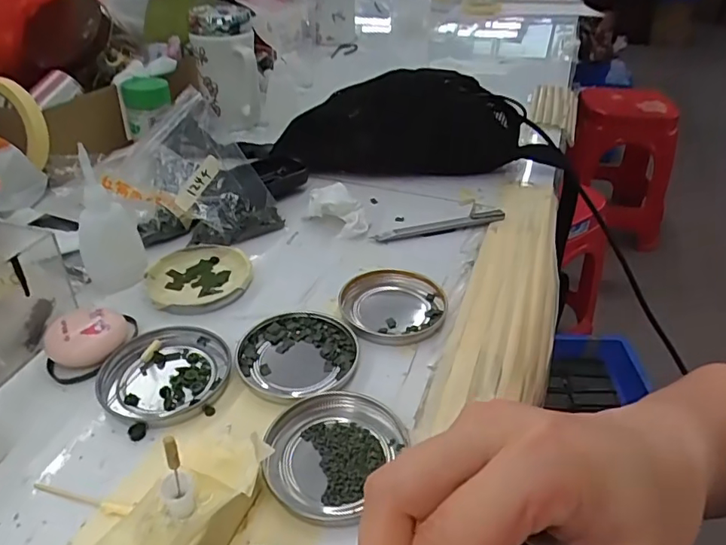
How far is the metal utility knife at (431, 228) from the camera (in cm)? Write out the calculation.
Edges: (374, 239), (505, 214)
Real size parallel to the image plane ≈ 12.3 cm
Size in pixels = √((505 - 374)² + (239 - 214)²) = 133 px
Focal length ≈ 530 px
Distance = focal length · real size / size in pixels = 530 · 12.3 / 133 = 49.0 cm
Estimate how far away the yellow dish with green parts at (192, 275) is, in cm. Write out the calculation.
Edges: (146, 289), (252, 269)
Real size parallel to the image plane ≈ 8.6 cm
Size in pixels = √((252 - 146)² + (289 - 269)²) = 108 px
Distance = focal length · real size / size in pixels = 530 · 8.6 / 108 = 42.2 cm
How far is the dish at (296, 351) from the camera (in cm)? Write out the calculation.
Edges: (235, 355), (359, 354)
Real size parallel to the image plane ≈ 8.4 cm
Size in pixels = √((359 - 235)² + (355 - 354)²) = 124 px
Distance = focal length · real size / size in pixels = 530 · 8.4 / 124 = 35.9 cm
